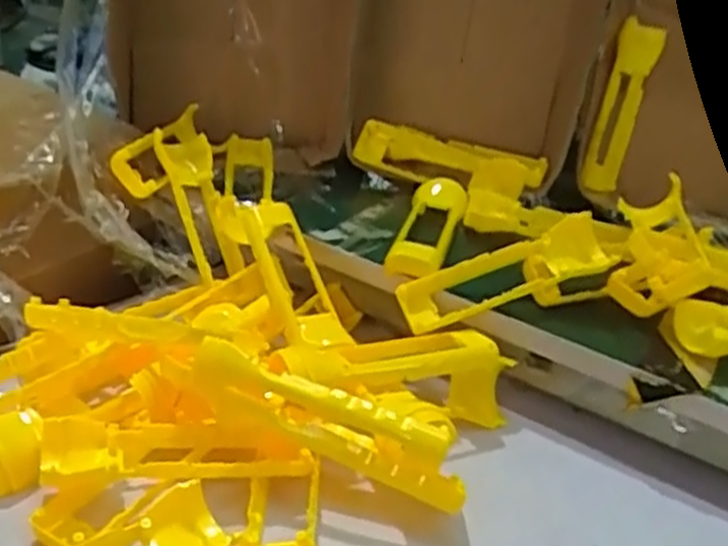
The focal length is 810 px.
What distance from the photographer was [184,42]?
92.3 centimetres

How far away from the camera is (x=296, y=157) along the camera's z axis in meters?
0.81

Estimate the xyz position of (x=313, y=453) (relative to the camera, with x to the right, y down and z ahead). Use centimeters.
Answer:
(-3.3, 11.6, 51.1)

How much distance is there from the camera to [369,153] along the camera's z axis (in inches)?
32.94

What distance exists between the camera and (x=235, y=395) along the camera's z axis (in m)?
0.49

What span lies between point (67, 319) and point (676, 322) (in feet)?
1.47

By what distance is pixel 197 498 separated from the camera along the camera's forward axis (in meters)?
0.47

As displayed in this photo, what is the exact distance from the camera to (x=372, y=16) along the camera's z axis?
2.623 ft

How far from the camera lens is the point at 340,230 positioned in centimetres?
70.5

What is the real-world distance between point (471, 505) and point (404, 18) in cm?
49.7

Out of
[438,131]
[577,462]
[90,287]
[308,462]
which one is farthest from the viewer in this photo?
[438,131]

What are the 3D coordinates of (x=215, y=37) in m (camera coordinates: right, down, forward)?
(-0.174, -0.275, 0.955)

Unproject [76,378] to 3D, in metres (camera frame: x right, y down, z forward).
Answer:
(-0.194, 0.071, 0.534)

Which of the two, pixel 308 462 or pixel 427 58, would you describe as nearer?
pixel 308 462

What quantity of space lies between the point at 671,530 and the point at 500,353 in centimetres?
16.5

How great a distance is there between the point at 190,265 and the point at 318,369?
20.6 centimetres

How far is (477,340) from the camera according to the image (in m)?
0.59

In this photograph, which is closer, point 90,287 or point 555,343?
point 555,343

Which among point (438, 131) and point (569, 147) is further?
point (438, 131)

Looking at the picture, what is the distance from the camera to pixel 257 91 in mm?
890

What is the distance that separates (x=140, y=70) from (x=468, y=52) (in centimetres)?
34.6

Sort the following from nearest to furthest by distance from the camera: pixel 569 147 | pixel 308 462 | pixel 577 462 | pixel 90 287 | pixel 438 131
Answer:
pixel 308 462, pixel 577 462, pixel 90 287, pixel 569 147, pixel 438 131

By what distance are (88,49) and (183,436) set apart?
405 mm
